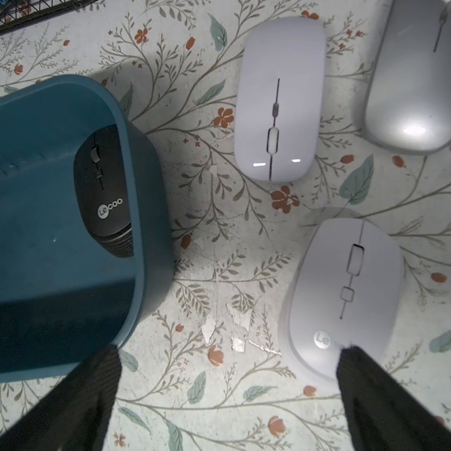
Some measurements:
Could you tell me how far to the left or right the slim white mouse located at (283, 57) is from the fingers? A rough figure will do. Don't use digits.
right: thirty-three millimetres
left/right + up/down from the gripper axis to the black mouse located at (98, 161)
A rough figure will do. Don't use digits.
left: one hundred millimetres, then up: twenty-eight millimetres
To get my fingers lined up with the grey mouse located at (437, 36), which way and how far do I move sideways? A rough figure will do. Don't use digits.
right: one hundred nineteen millimetres
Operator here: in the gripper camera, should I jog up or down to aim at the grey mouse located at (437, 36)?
up
